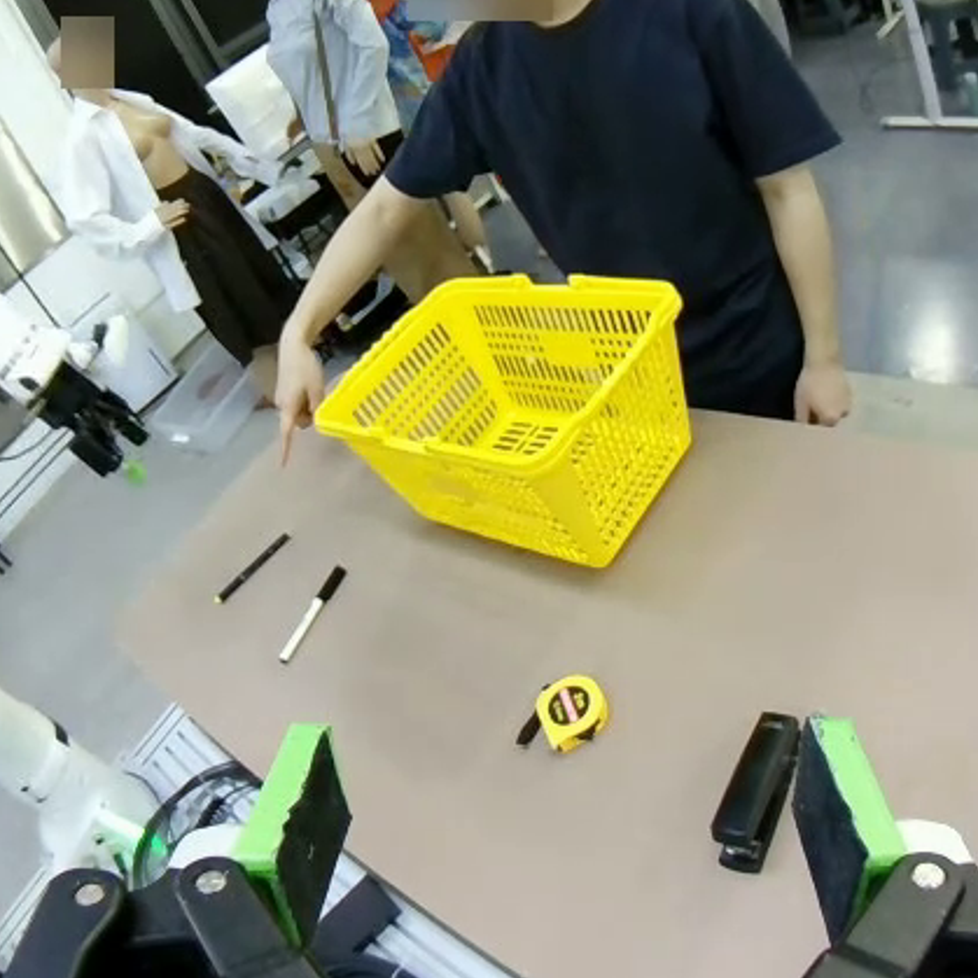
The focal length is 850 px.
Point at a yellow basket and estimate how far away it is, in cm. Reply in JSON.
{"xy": [519, 407], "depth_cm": 106.0}
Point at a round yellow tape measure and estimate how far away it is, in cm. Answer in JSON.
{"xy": [570, 713], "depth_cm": 70.5}
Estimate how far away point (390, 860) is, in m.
0.683
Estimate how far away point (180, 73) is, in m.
3.787
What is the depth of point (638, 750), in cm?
67.3
